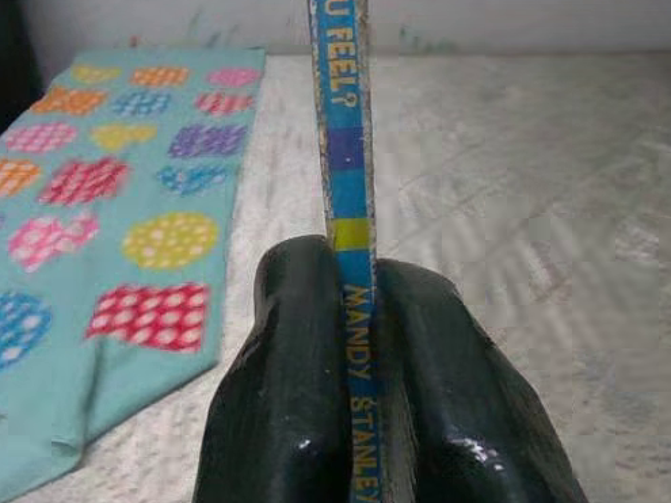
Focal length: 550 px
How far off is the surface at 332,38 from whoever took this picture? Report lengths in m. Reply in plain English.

The surface at 332,38 sits 0.080 m from the camera.

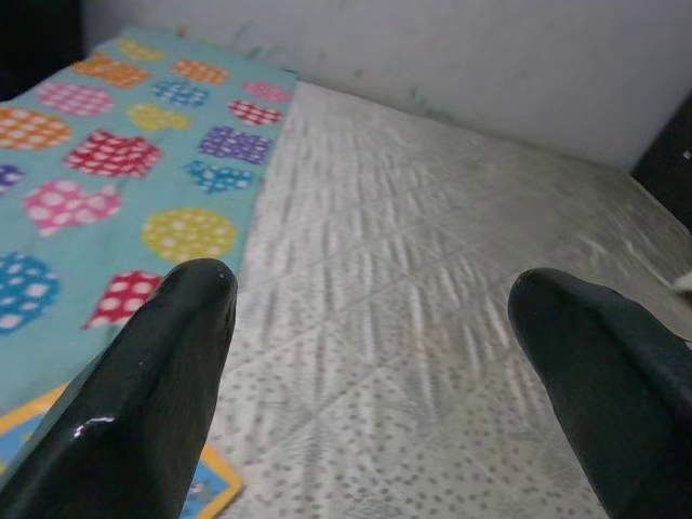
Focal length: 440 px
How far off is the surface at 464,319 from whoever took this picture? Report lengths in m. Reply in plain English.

The surface at 464,319 sits 0.657 m from the camera.

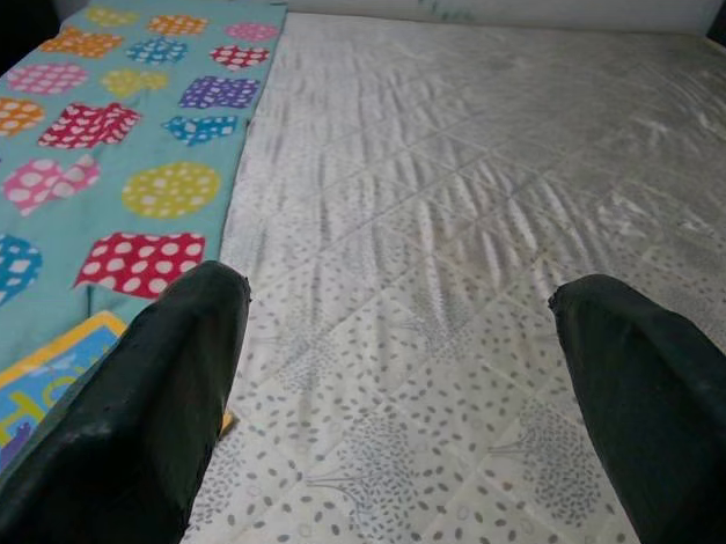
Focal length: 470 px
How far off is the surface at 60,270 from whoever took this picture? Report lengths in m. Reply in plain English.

The surface at 60,270 sits 0.517 m from the camera.

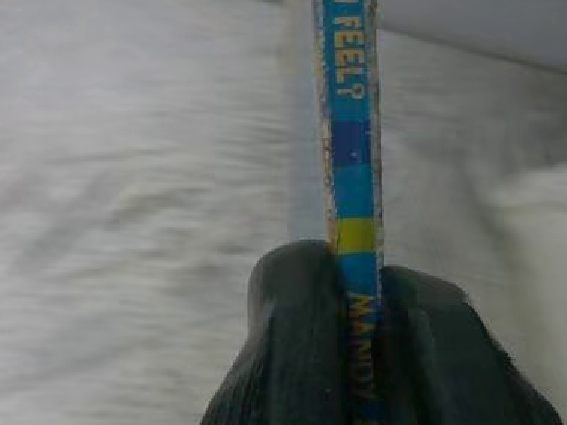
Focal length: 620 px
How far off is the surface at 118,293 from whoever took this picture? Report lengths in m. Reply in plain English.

The surface at 118,293 sits 0.542 m from the camera.

